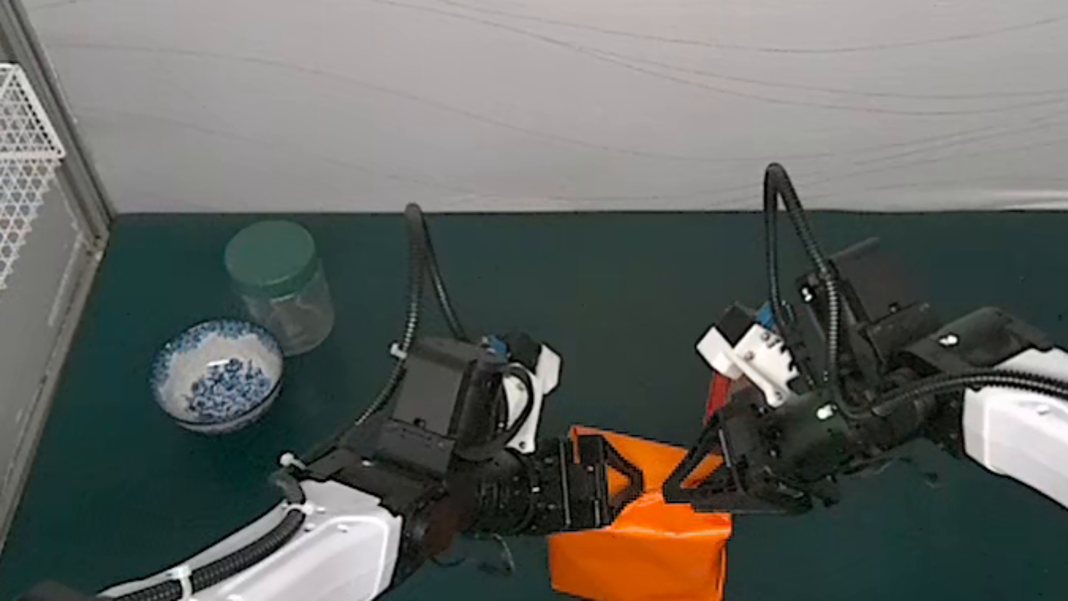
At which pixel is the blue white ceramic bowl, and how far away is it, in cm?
(217, 375), 109.5 cm
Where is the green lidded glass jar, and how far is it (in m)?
(276, 268), 1.056 m
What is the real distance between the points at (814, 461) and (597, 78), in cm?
53.0
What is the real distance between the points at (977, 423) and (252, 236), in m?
0.713
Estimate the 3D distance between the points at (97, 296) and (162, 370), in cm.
19.3
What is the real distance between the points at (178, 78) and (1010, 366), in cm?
84.6
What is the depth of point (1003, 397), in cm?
61.6
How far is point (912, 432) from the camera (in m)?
0.658
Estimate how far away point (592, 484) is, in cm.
80.7
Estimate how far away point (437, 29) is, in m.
1.105
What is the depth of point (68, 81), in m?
1.149
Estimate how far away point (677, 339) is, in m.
0.857
